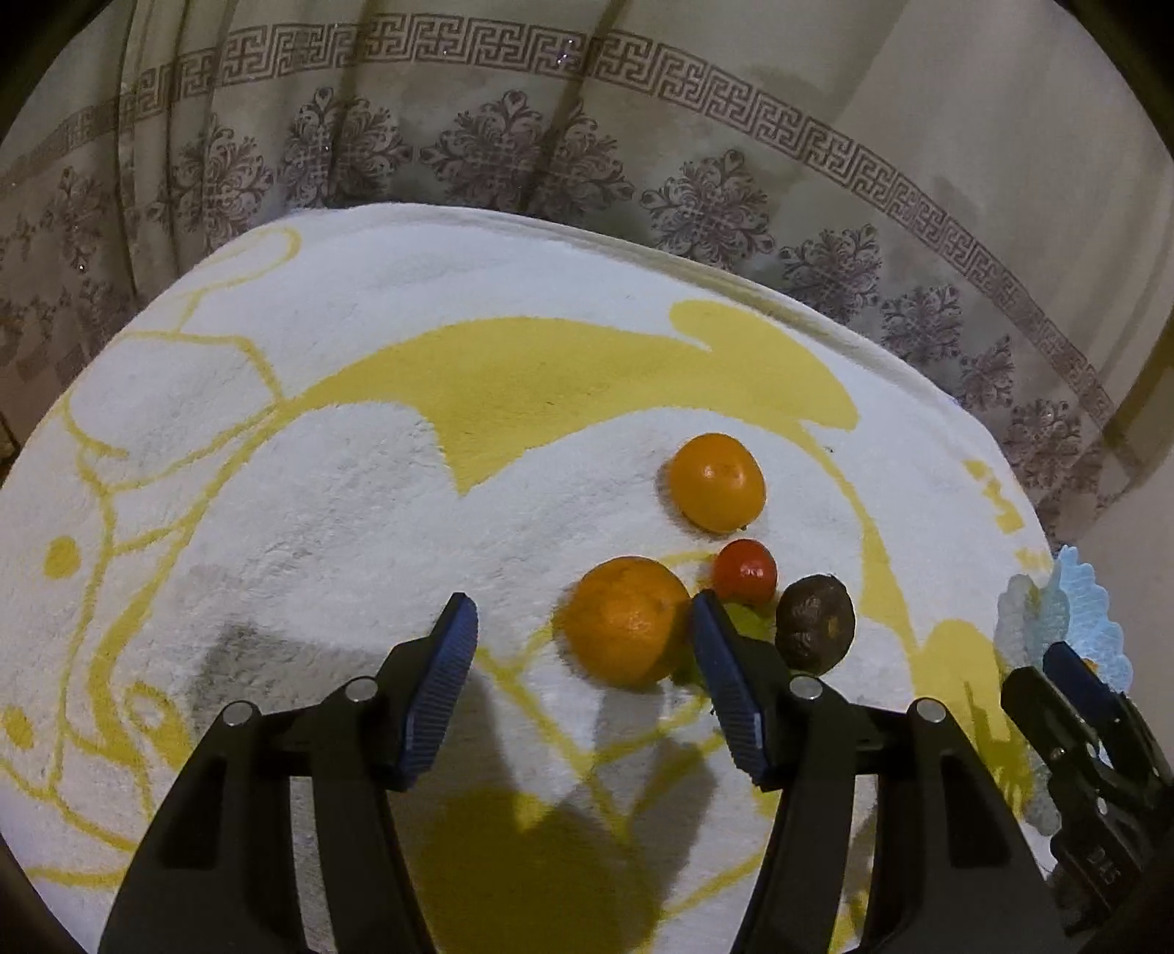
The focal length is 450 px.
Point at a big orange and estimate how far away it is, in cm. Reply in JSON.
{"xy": [628, 620], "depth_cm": 11.6}
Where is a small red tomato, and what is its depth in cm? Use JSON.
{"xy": [745, 571], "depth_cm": 15.0}
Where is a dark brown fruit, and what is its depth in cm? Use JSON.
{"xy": [817, 622], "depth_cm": 13.9}
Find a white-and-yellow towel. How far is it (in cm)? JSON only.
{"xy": [331, 499], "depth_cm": 13.6}
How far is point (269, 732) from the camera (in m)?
0.061
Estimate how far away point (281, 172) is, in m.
0.261
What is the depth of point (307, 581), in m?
0.118
